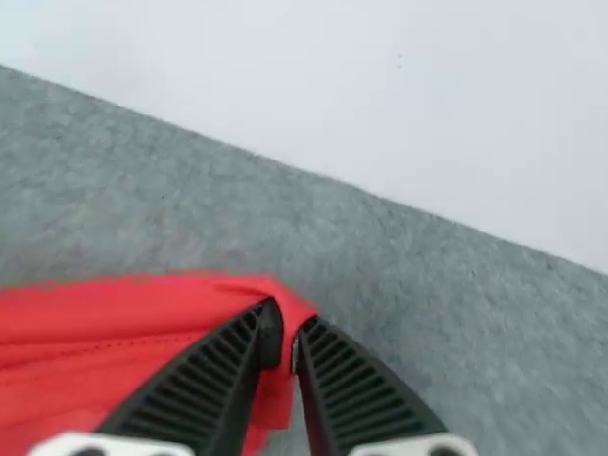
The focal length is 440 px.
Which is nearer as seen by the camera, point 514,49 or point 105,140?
point 514,49

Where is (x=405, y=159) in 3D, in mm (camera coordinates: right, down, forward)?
(83, -55, 358)

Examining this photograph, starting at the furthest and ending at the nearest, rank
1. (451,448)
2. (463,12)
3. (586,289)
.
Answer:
1. (586,289)
2. (463,12)
3. (451,448)

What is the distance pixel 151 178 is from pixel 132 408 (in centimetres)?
27.8

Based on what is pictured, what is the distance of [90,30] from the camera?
0.310 meters

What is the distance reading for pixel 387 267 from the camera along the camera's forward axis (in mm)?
359

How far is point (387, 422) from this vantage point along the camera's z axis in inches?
3.30

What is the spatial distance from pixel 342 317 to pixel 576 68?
22.6 cm

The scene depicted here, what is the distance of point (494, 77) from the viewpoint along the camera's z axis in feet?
0.941

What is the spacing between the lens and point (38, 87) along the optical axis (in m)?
0.346

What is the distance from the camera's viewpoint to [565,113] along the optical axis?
29.9 cm

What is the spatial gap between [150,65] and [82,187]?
10.1 centimetres

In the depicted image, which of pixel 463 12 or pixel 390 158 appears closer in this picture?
pixel 463 12

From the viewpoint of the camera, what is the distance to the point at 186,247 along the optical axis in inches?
12.65

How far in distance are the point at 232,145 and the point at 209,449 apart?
318mm

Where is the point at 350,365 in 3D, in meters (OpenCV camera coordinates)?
(0.011, 0.032, 0.101)

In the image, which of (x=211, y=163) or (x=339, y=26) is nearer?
(x=339, y=26)

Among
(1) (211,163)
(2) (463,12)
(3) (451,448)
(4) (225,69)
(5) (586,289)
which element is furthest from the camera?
(5) (586,289)

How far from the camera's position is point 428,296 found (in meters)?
0.358

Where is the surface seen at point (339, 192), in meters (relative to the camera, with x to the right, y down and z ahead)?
(0.031, -0.031, 0.382)

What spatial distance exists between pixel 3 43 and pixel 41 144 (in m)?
0.081

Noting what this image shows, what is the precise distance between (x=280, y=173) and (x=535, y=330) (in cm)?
25.4

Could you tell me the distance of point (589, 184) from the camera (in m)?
0.349
